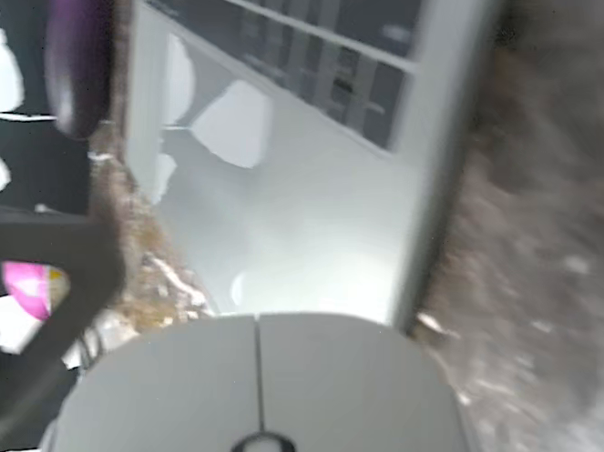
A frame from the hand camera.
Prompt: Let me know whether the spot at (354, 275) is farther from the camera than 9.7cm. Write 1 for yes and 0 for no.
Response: 1

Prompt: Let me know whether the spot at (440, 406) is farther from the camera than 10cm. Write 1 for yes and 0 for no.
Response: 0

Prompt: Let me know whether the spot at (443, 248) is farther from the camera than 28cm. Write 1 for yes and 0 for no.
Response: 0

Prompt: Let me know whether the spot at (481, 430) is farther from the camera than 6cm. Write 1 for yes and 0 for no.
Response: 1

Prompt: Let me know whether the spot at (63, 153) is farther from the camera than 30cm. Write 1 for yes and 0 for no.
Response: 1

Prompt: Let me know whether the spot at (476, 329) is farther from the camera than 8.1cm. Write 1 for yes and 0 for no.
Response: 1

